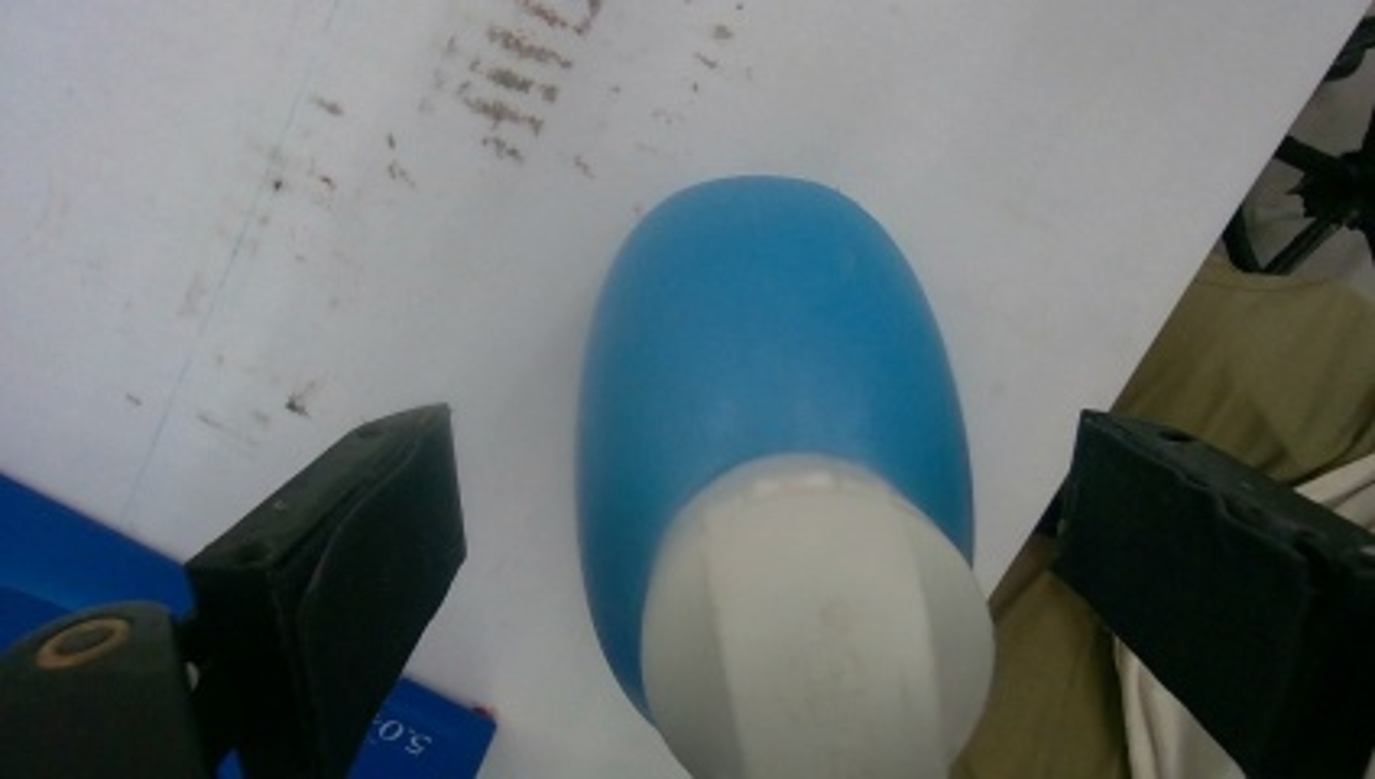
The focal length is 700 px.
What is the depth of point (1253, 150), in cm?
23.7
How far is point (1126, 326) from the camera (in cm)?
24.6
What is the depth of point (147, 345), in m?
0.245
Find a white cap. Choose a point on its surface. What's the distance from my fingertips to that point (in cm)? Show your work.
Where the fingertips would meet: pixel (752, 430), depth ≈ 11.2 cm
White cap: pixel (818, 634), depth ≈ 5.7 cm
Forward = object depth − fingertip depth = 5.7 − 11.2 = -5.5 cm
Right of the fingertips ≈ 0.0 cm
Down from the fingertips ≈ 1.3 cm
Distance = √(forward² + right² + down²) = √((-5.5)² + 0.0² + 1.3²) = 5.7 cm
